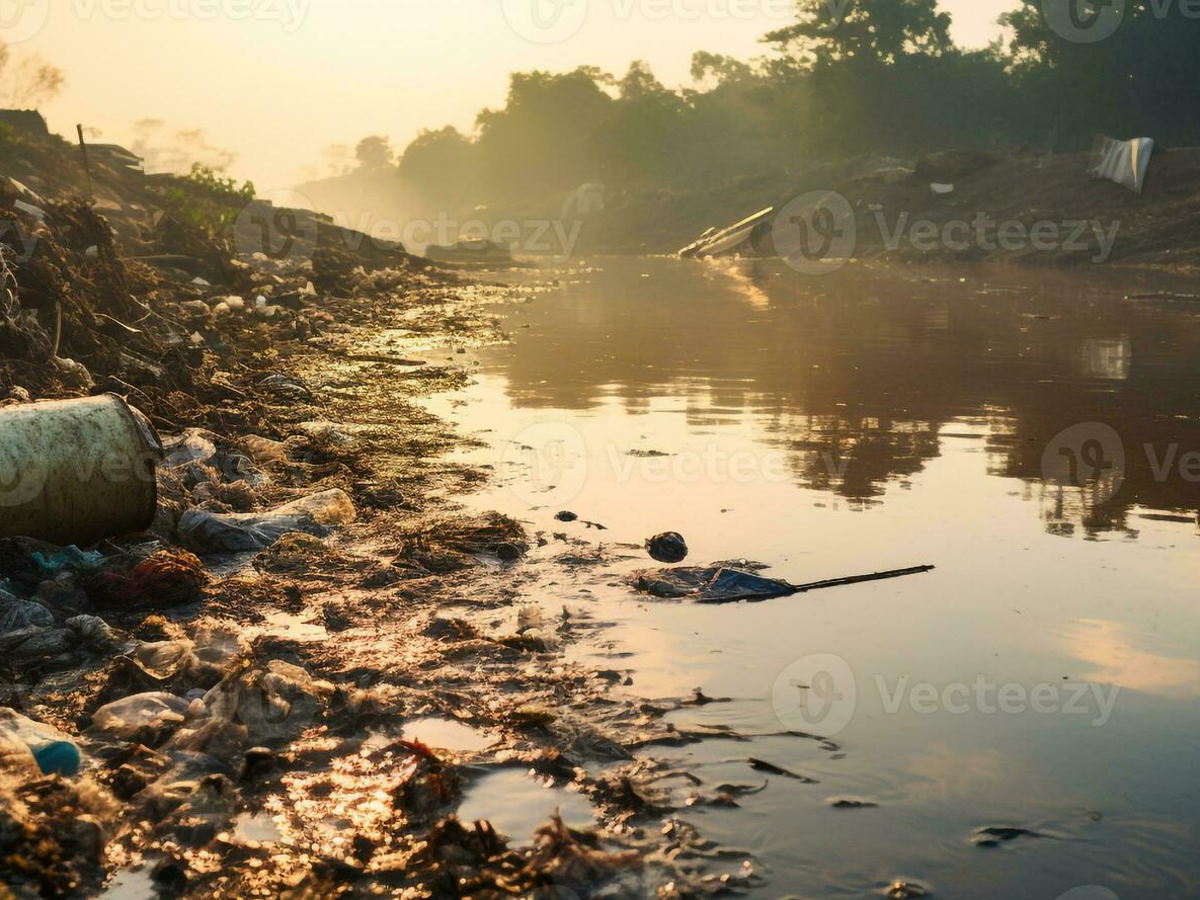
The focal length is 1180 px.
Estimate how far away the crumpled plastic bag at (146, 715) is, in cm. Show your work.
Edges: (91, 727), (202, 703)
Actual size ≈ 33.9 cm
Size in the image = √((202 - 91)² + (727 - 703)²) = 114 px
Distance = focal length × actual size / size in the image = 1180 × 33.9 / 114 = 350.9 cm
